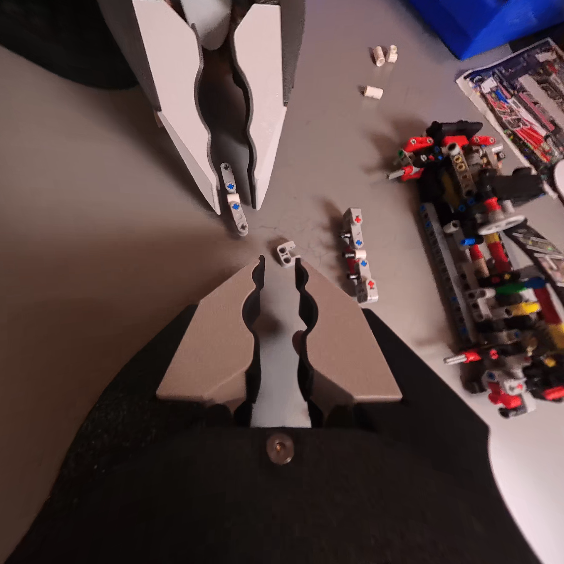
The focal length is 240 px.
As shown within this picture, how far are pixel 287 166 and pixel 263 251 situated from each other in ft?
0.262

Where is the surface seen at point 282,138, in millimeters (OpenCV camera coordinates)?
(0, -124, 205)

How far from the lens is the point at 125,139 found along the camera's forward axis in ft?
0.590

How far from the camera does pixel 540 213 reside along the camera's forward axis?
0.235 m

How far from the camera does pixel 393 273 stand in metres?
0.191

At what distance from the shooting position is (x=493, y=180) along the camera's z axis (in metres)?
0.163

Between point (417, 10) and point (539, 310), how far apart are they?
357 millimetres

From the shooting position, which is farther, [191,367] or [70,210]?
[70,210]

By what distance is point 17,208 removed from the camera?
155 millimetres

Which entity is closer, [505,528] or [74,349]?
[505,528]

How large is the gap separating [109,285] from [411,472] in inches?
6.99

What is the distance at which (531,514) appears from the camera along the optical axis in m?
0.164

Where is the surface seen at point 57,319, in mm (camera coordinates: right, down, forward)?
(-136, 23, 144)

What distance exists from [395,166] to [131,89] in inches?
9.19

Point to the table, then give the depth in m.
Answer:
(91,244), 0.158 m

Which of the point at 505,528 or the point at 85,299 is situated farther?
the point at 85,299

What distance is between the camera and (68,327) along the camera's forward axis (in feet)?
0.471

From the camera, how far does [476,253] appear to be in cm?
19.7
